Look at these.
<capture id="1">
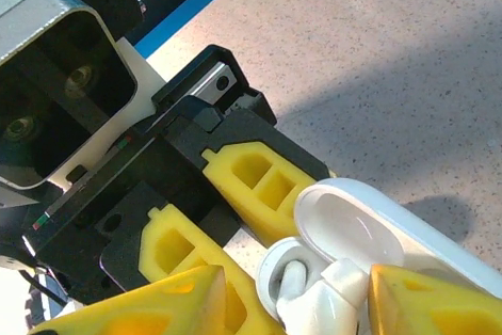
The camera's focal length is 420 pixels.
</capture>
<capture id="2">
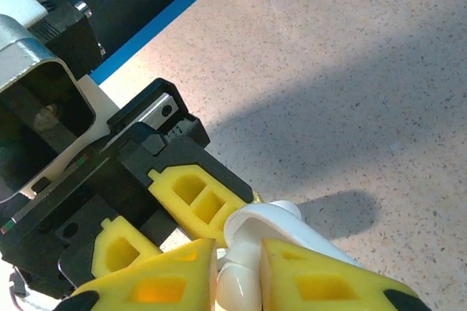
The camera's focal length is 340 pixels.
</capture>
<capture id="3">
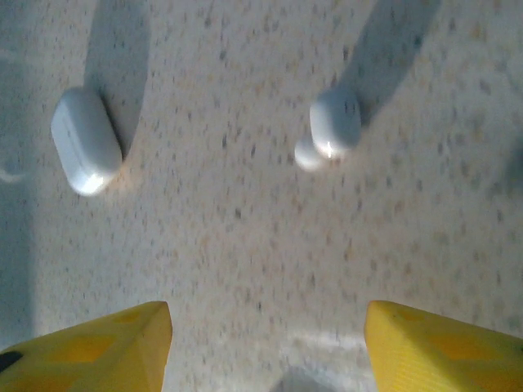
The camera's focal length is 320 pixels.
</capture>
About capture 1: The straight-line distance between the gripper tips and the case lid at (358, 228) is 2.0cm.
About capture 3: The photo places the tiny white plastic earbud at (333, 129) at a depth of 9.6cm.
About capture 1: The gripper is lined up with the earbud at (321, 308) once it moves 0.5cm right and 0.2cm down.
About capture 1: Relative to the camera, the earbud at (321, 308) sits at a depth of 9.0cm.
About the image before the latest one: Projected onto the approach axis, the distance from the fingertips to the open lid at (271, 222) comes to 0.6cm.
